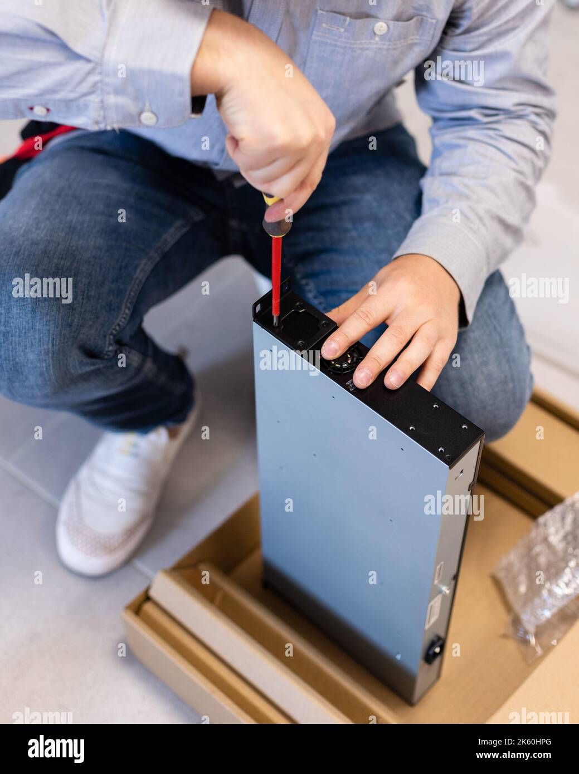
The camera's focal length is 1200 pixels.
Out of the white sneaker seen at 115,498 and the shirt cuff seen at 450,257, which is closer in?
The shirt cuff
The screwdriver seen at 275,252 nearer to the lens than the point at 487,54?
Yep
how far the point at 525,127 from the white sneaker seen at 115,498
Approximately 0.67m
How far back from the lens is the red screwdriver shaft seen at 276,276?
Approximately 1.12m
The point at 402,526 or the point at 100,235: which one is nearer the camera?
The point at 402,526
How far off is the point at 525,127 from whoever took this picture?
Approximately 1.34m
